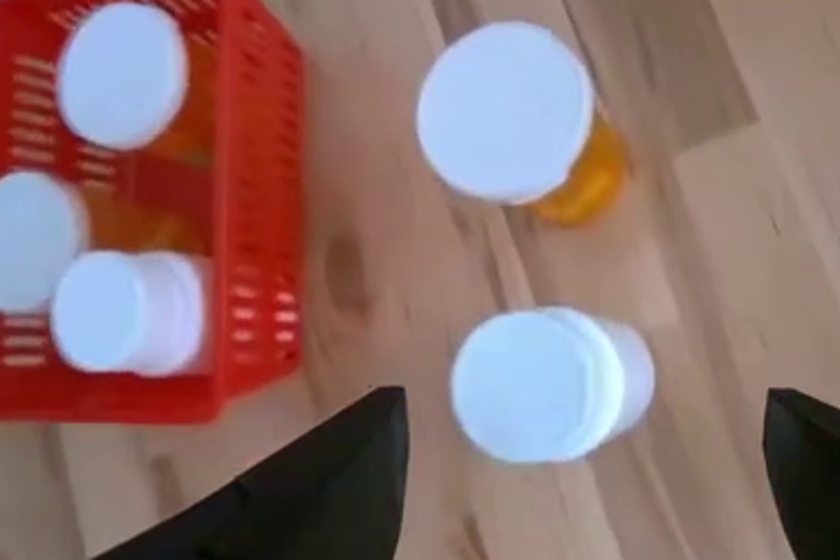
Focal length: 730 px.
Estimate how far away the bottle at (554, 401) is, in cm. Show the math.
True size ~ 3.5 cm
Opposite edges: (546, 308), (559, 459)
Size in the image = sqrt((559 - 546)**2 + (459 - 308)**2) = 152 px
Distance from the camera = focal length * true size / size in the image = 730 * 3.5 / 152 = 16.8 cm
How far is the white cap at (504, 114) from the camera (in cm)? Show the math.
True size ~ 4.5 cm
Opposite edges: (478, 195), (534, 25)
Size in the image = sqrt((534 - 478)**2 + (195 - 25)**2) = 179 px
Distance from the camera = focal length * true size / size in the image = 730 * 4.5 / 179 = 18.4 cm
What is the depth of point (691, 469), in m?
0.223
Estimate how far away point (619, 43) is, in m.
0.241
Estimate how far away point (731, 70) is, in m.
0.228
